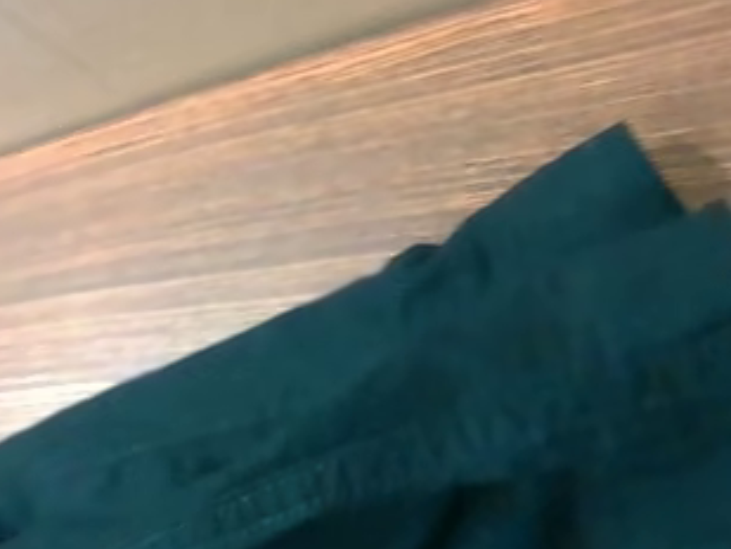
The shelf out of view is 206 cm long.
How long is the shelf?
The shelf is 206 cm long.
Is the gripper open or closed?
Can't tell; no gripper is visible.
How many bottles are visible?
There are no bottles visible.
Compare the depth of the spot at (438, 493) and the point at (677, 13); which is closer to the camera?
The spot at (438, 493).
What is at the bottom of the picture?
A dark teal piece of fabric.
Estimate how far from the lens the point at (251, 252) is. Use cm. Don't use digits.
Thirty centimetres.
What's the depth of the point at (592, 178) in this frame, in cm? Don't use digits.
Twenty-two centimetres.
